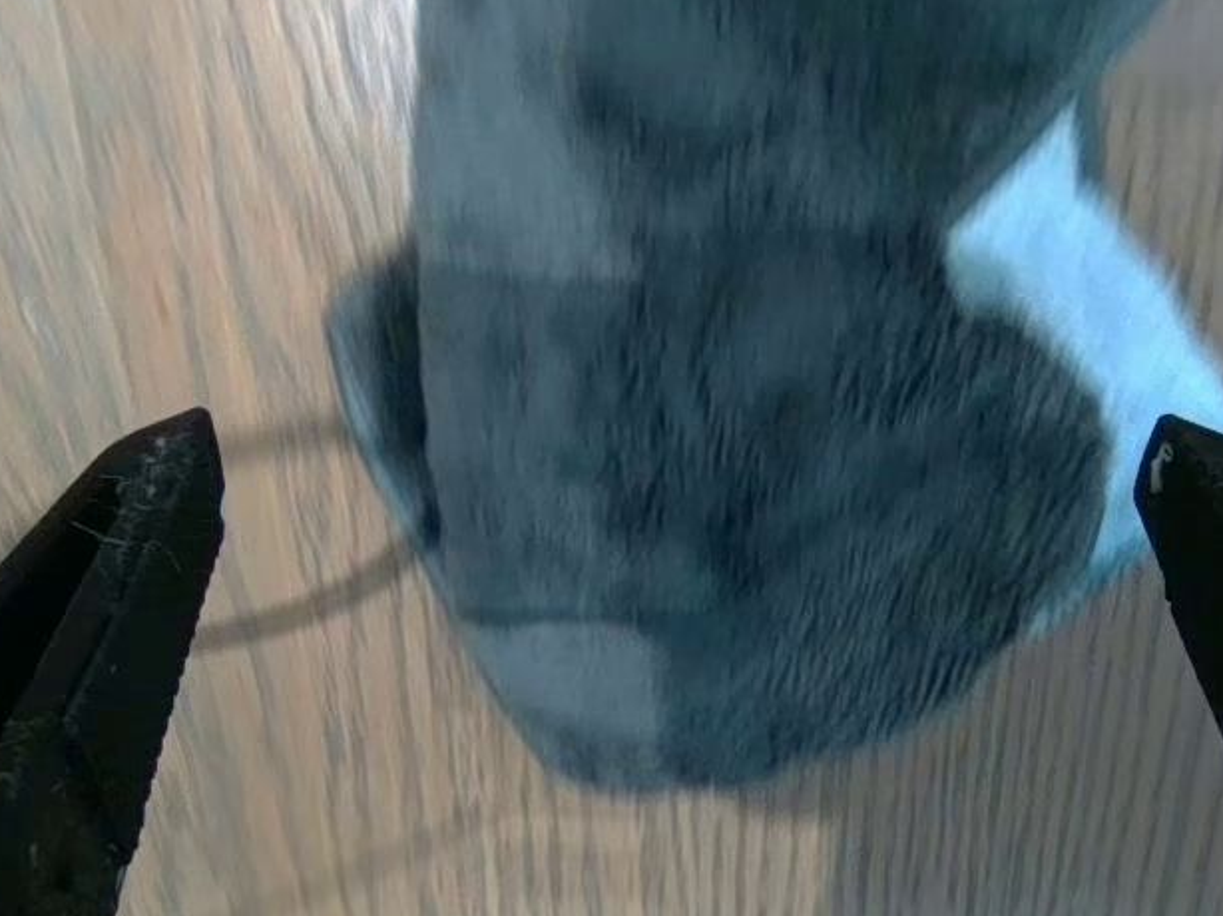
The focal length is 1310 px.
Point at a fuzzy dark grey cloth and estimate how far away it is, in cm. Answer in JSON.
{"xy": [722, 377], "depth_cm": 17.9}
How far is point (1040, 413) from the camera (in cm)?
19.2
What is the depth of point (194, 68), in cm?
20.8
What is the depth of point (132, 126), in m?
0.214
